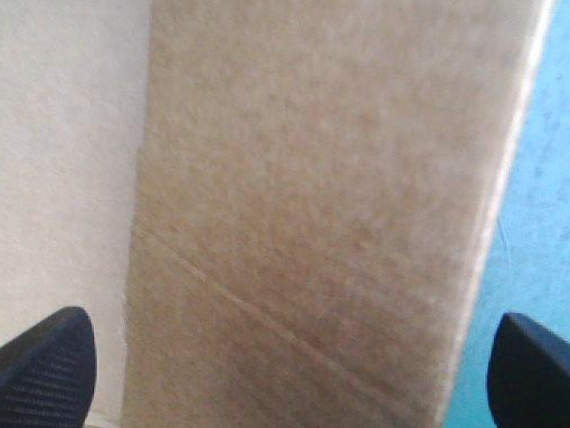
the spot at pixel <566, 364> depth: 9.6 cm.
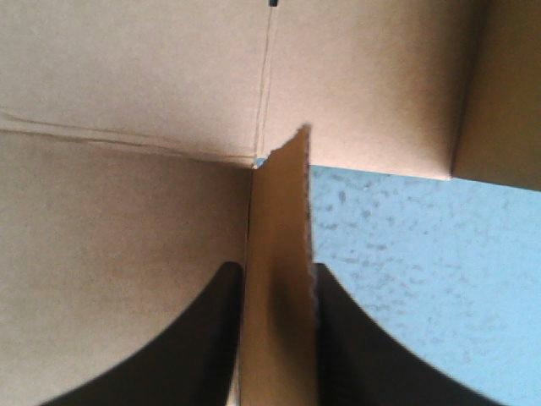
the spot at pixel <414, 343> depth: 21.6 cm.
